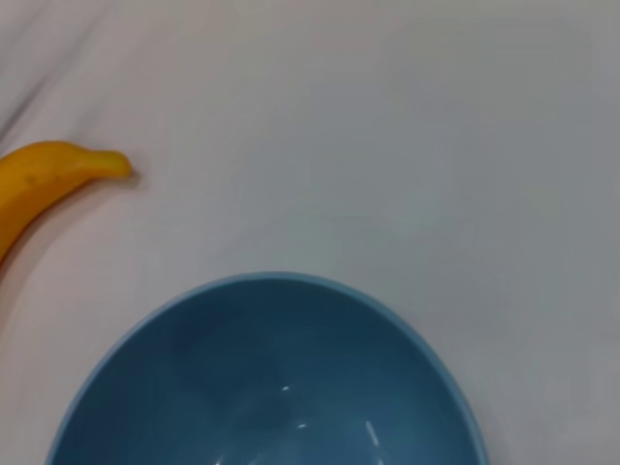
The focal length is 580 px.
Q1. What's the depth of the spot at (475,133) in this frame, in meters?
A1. That's 0.289 meters.

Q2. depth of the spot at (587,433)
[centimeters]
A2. Its depth is about 23.5 centimeters.

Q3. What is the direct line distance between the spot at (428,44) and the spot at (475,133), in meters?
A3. That's roughly 0.057 meters.

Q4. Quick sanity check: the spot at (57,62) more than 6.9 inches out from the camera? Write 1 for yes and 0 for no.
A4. 1

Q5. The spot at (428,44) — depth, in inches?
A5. I'd estimate 12.2 inches.

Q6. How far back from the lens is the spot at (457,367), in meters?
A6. It's 0.255 meters away.

